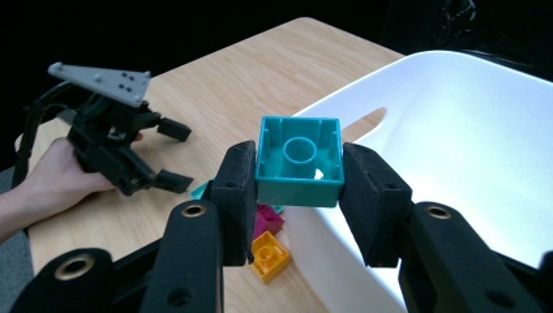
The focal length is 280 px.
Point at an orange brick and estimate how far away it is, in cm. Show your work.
Location: (271, 254)
Endpoints: (253, 268), (281, 243)
Apparent span = √((281 - 253)² + (268 - 243)²) = 38 px
Actual span ≈ 3.3 cm
Distance = focal length · actual span / apparent span = 280 · 3.3 / 38 = 24.3 cm
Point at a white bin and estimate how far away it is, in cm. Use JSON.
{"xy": [457, 162], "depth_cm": 26.0}
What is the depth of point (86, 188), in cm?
29.7
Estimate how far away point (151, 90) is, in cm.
49.3
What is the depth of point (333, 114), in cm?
20.3
